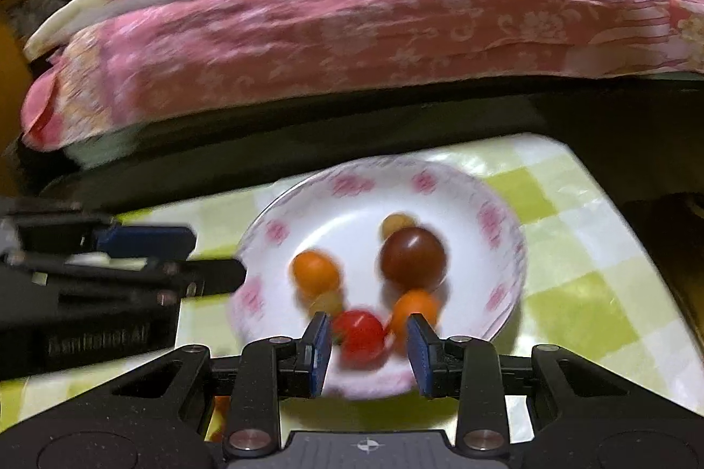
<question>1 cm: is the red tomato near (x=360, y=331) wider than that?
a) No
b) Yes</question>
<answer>b</answer>
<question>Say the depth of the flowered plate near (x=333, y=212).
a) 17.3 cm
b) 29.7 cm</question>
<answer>b</answer>
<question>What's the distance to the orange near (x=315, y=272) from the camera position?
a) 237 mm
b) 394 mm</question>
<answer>a</answer>
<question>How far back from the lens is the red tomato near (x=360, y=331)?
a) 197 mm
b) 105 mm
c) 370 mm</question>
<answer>a</answer>
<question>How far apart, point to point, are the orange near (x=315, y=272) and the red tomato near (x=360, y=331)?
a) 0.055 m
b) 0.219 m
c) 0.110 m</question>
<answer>a</answer>
